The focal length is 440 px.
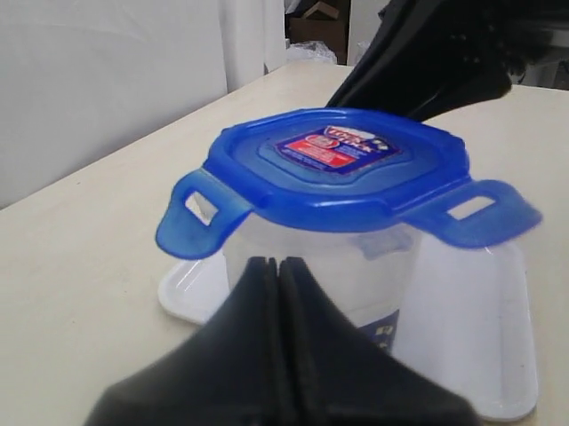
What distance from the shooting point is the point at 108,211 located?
0.456m

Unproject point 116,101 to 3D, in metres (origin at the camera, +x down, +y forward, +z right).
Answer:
(-0.123, 0.591, -0.224)

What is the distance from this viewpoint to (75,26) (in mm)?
512

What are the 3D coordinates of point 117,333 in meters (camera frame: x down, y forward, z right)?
(0.100, 0.312, -0.117)

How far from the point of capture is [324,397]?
58mm

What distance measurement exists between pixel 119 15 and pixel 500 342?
0.556 metres

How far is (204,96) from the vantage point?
76.6 cm

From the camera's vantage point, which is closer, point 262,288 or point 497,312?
point 262,288

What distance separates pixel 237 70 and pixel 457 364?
0.678m

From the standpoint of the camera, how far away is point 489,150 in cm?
57.7

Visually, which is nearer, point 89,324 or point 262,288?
point 262,288

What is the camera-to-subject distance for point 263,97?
78.6 centimetres

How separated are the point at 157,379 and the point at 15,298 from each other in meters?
0.345

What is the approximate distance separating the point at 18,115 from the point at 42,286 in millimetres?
210

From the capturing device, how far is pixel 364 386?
0.062 meters

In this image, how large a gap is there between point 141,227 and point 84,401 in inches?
7.38

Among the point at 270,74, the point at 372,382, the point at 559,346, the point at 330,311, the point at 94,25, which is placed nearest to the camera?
the point at 372,382

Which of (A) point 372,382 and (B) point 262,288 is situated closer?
(A) point 372,382

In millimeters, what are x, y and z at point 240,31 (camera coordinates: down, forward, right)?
(-298, 811, -78)

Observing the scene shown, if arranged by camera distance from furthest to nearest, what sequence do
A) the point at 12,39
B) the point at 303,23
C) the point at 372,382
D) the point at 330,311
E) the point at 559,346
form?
the point at 303,23
the point at 12,39
the point at 559,346
the point at 330,311
the point at 372,382

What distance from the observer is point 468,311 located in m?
0.325

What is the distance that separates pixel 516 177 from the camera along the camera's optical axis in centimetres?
51.0

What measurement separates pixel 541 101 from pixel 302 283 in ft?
2.605
